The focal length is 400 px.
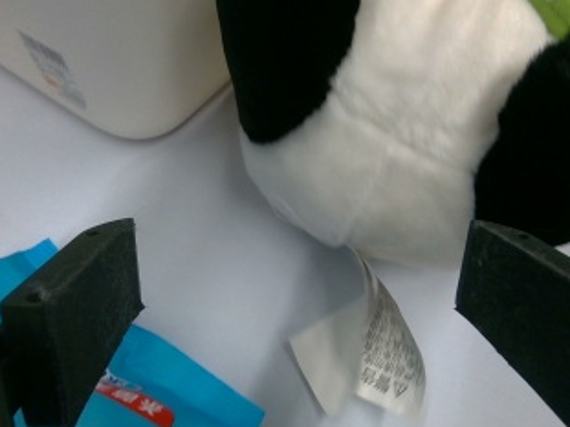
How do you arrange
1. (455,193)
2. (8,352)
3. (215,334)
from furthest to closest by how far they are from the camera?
(215,334) → (455,193) → (8,352)

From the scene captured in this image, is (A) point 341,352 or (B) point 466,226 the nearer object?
(B) point 466,226

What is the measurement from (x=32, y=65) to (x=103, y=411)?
16.4cm

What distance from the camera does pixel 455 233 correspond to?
0.14 meters

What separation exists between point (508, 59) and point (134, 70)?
0.432ft

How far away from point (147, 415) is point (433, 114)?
4.90 inches

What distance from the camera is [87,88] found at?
17.1 centimetres

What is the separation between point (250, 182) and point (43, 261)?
105 millimetres

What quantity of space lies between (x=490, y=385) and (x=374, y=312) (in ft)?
0.20

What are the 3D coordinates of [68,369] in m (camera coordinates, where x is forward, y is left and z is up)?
(0.064, 0.036, -0.026)

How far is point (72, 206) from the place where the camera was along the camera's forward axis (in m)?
0.19

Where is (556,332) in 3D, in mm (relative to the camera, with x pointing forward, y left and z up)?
(72, -47, -21)

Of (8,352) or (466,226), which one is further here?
(466,226)

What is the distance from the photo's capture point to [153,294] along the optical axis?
0.18 m

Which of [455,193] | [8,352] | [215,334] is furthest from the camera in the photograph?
[215,334]

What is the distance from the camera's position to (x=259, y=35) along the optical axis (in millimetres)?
118

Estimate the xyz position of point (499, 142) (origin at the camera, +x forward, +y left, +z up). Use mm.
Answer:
(121, -63, 21)

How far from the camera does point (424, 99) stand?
0.410ft

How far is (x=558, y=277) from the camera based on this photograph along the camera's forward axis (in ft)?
0.23

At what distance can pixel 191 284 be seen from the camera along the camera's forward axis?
184 millimetres

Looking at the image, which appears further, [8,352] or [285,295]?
[285,295]

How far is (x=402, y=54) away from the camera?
0.12m

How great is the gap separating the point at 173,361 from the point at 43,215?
0.11 meters
